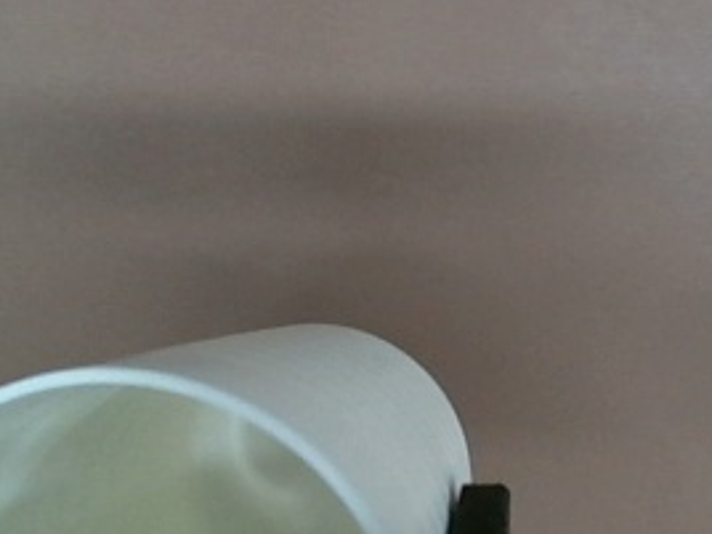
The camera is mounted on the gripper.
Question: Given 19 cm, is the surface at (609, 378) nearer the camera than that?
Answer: No.

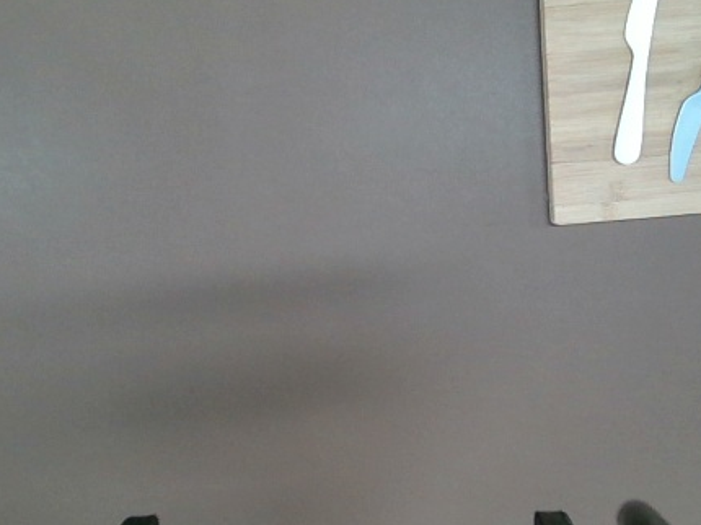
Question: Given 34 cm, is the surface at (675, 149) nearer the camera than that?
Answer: No.

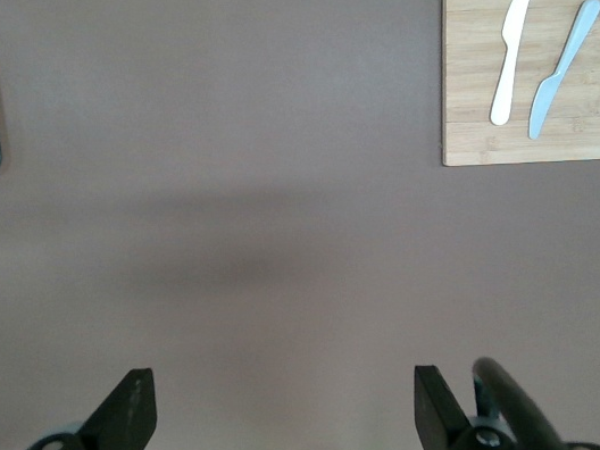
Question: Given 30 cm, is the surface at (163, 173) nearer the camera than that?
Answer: No.

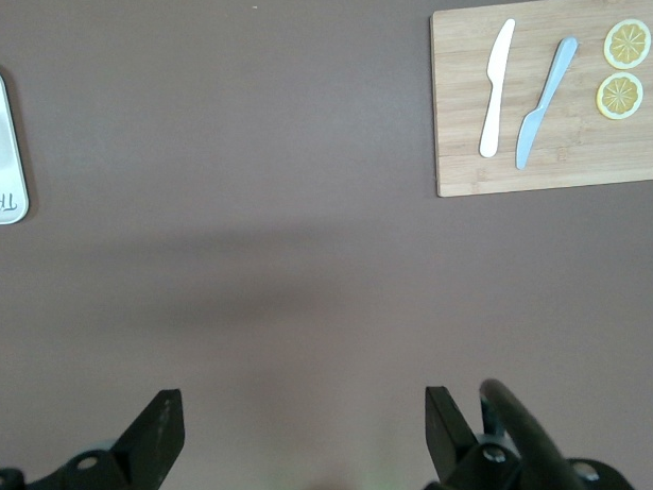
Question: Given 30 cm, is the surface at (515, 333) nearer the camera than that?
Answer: No.

